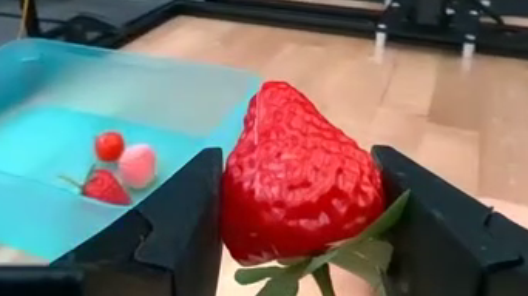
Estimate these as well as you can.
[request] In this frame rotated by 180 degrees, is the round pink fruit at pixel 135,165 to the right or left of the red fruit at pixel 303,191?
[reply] right
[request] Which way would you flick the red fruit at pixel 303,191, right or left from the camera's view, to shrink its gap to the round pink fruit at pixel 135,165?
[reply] left
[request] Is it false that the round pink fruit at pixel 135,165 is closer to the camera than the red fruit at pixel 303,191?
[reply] yes
